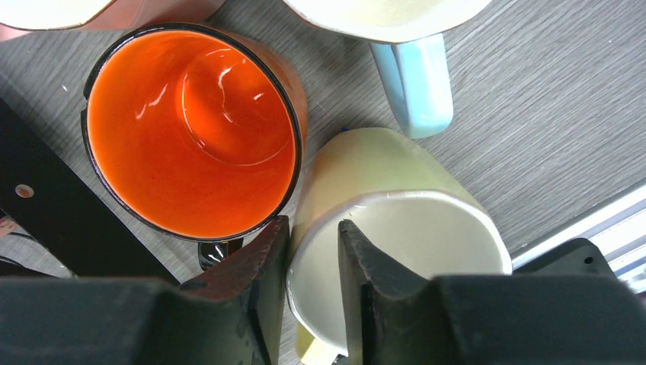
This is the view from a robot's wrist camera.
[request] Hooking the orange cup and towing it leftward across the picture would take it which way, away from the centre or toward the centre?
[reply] Away from the centre.
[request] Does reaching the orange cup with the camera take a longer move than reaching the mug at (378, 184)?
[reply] Yes.
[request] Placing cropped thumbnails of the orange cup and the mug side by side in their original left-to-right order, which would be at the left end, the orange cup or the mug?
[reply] The orange cup.
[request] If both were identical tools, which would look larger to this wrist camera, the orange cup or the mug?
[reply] The mug.
